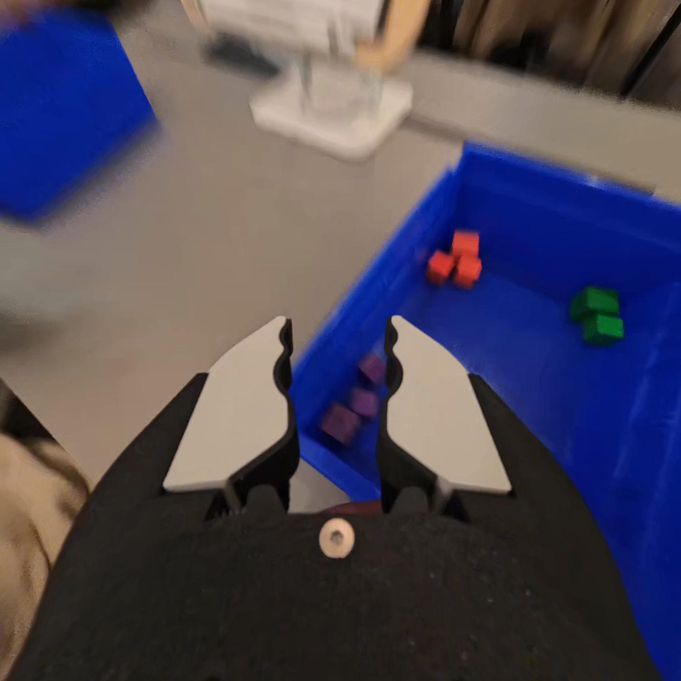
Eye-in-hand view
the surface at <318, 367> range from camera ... 20.1 cm
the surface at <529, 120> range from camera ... 41.0 cm
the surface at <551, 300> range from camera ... 29.5 cm
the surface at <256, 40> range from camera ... 32.9 cm
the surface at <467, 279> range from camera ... 29.7 cm
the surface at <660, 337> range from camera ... 22.1 cm
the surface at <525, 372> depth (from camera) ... 26.6 cm
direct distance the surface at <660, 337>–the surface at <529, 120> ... 36.6 cm
